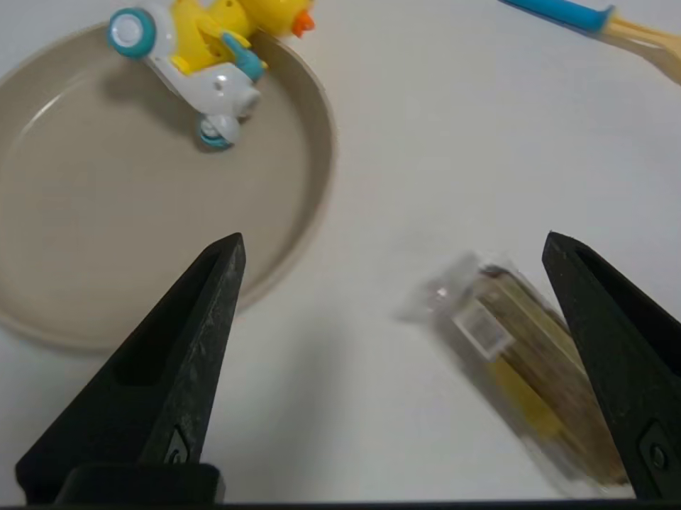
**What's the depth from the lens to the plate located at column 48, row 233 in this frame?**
0.276 m.

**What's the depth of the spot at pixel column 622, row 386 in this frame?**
0.087 m.

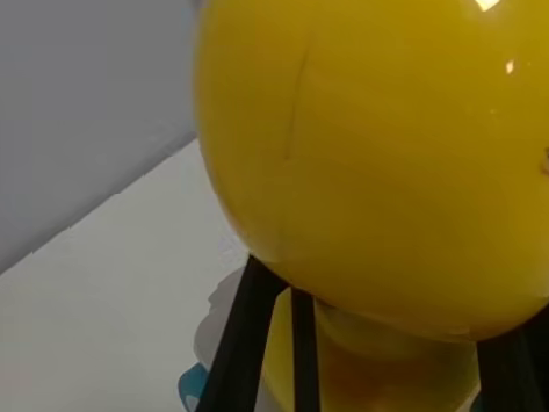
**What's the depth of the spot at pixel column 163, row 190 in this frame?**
0.363 m.

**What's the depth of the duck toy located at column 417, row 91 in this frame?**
0.075 m.

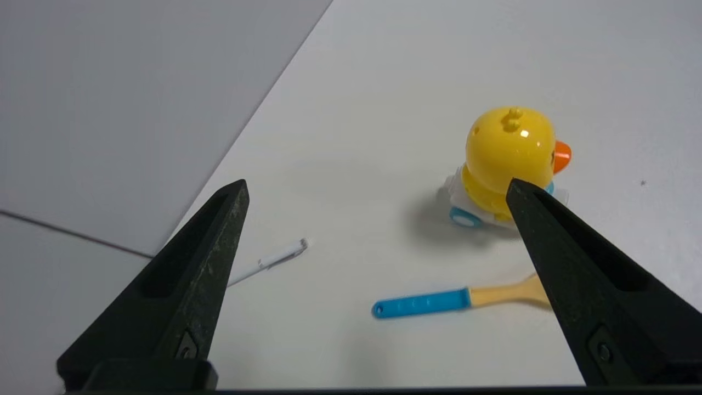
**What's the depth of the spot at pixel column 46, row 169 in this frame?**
0.277 m.

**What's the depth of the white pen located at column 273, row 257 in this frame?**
0.337 m.

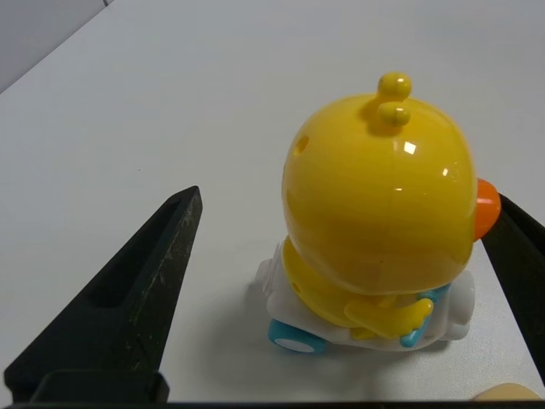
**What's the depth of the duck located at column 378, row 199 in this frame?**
0.081 m.

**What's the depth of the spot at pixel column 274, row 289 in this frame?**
0.154 m.

